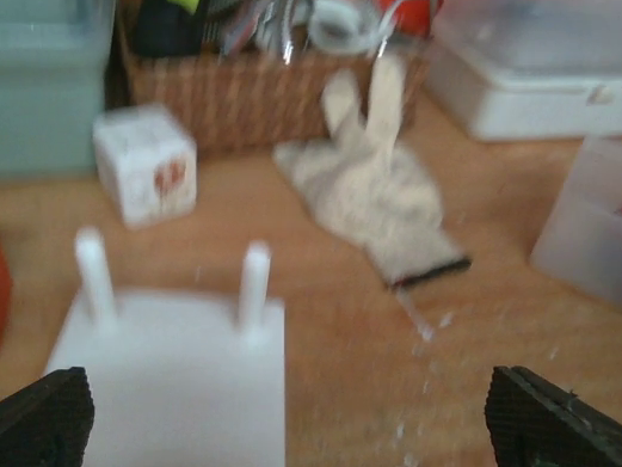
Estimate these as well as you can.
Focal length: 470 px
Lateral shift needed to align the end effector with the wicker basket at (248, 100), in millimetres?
33 millimetres to the left, roughly.
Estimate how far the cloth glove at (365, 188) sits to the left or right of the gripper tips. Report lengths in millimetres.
Just about 59 millimetres to the right.
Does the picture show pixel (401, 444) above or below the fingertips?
In the picture, pixel (401, 444) is below the fingertips.
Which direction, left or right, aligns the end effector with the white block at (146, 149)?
I'd say left.
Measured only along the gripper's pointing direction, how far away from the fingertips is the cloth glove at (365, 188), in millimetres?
That'd be 271 millimetres.
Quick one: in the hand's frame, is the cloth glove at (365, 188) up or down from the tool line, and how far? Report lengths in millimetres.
Move the gripper 59 millimetres down.
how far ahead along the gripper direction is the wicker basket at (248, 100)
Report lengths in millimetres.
About 308 millimetres along the axis.
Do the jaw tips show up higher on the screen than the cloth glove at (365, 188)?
No.
